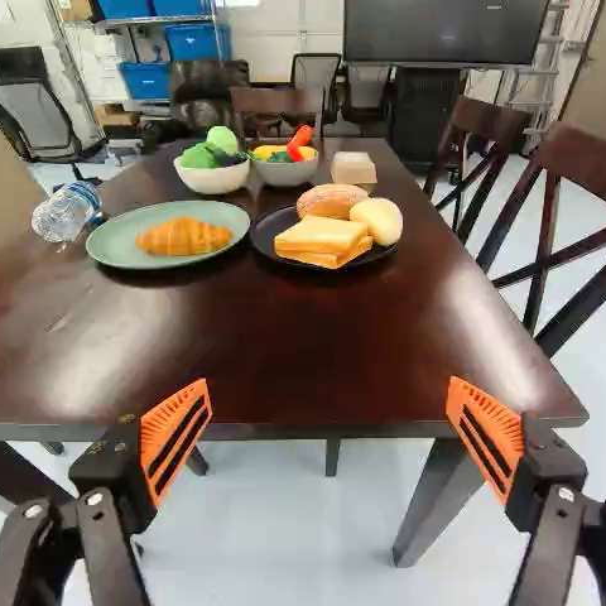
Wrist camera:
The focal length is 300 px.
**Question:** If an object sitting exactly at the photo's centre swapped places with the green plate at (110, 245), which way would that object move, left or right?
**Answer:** Left

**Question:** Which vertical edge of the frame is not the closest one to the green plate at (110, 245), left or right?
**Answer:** Right

